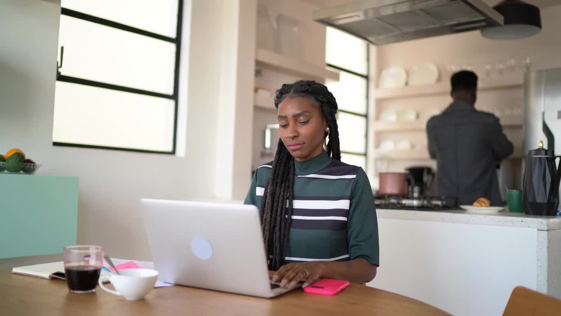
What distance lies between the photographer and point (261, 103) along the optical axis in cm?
427

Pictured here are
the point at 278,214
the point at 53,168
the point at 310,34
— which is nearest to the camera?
the point at 278,214

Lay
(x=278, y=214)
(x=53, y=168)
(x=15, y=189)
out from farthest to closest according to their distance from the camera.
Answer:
(x=53, y=168), (x=15, y=189), (x=278, y=214)

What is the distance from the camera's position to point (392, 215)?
239 centimetres

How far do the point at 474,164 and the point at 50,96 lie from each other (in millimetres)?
2737

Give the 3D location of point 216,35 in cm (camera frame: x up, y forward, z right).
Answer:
(97, 415, -51)

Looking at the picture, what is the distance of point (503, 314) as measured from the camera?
45.6 inches

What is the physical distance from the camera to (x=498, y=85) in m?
4.95

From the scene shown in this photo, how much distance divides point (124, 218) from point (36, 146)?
2.55 ft

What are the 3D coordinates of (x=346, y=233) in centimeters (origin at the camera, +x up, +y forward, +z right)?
(-22, 152, 19)

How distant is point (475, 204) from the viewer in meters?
2.35

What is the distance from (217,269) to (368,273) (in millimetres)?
496

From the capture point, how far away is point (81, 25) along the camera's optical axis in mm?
3439

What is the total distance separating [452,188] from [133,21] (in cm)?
256

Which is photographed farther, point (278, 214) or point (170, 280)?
point (278, 214)

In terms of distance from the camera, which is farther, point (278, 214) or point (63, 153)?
point (63, 153)

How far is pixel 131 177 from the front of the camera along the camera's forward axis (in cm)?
359

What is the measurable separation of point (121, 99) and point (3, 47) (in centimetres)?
89

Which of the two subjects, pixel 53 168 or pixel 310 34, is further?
pixel 310 34

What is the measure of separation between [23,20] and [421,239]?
8.14 ft

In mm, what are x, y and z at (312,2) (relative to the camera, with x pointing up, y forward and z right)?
(1503, 5066, 308)

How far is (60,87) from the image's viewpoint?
3328 mm

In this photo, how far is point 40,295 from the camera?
3.55 feet
